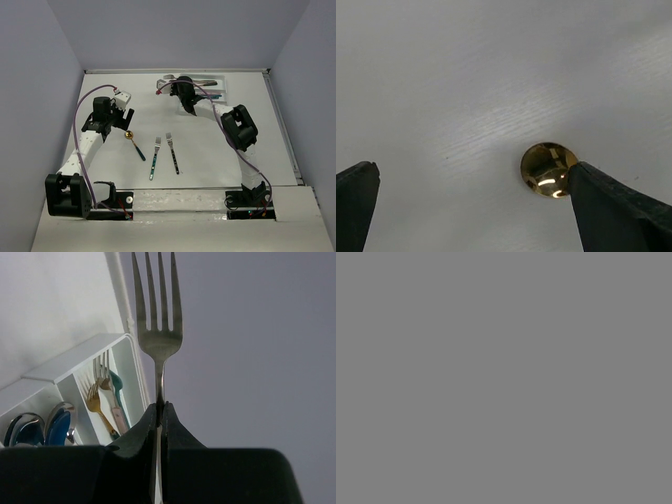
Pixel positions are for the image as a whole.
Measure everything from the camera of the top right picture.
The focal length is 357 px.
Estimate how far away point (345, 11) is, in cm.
30.2
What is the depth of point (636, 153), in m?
0.256
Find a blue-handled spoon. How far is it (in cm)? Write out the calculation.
Position in the image: (547, 169)
Edges: (539, 194), (554, 143)
Span in pixels = √((554 − 539)² + (194 − 143)²) = 53 px
Actual span ≈ 3.7 cm
Depth = focal length × actual span / span in pixels = 357 × 3.7 / 53 = 24.9 cm
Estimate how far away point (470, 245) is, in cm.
28.1
